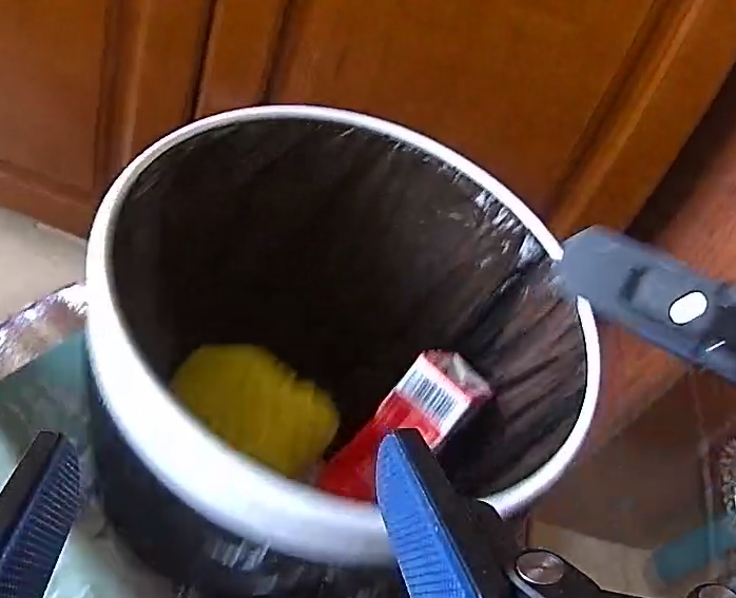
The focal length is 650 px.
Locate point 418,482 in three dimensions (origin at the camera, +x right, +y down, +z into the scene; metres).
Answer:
(0.009, 0.029, 0.103)

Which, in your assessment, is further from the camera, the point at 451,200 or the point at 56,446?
the point at 451,200

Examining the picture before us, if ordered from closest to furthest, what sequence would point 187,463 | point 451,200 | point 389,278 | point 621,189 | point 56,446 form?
point 56,446, point 187,463, point 451,200, point 389,278, point 621,189

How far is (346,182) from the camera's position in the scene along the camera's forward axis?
32.5cm

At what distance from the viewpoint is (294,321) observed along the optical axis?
0.372m

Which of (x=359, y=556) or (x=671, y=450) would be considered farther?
(x=671, y=450)

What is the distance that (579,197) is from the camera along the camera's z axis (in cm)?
62.2

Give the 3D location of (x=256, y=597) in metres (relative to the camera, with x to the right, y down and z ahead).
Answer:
(-0.033, 0.098, 0.196)

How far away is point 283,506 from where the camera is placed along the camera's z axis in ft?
0.565

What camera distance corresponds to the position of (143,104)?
60.9 centimetres

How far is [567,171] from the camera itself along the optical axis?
0.603 m

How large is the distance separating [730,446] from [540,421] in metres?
0.306

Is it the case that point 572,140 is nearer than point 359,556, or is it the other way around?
point 359,556

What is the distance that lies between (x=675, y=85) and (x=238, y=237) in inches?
16.71

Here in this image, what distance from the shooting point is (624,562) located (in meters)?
0.814

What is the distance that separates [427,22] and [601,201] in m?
0.245

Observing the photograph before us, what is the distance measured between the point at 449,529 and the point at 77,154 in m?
0.700

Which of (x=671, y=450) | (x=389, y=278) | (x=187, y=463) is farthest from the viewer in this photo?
(x=671, y=450)

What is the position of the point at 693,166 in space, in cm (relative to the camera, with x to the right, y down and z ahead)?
(36.8, -13.9, 64.8)

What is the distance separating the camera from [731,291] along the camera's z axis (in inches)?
5.13

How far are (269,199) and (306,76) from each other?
0.991 feet

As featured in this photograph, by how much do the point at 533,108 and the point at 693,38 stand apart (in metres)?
0.166

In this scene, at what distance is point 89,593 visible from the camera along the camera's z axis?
0.536 feet
